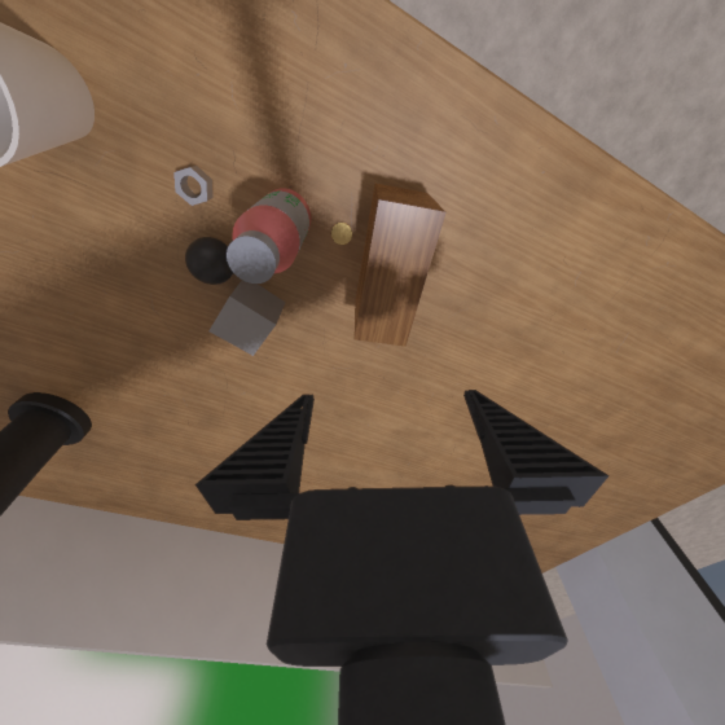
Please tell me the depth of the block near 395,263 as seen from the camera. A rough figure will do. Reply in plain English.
Its depth is about 244 mm.
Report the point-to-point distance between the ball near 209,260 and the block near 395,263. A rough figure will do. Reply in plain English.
Somewhere around 164 mm.
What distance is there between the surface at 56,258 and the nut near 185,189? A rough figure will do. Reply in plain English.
The distance is about 165 mm.
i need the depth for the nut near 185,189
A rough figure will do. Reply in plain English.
272 mm from the camera.
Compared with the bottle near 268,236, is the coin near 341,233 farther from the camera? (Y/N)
Y
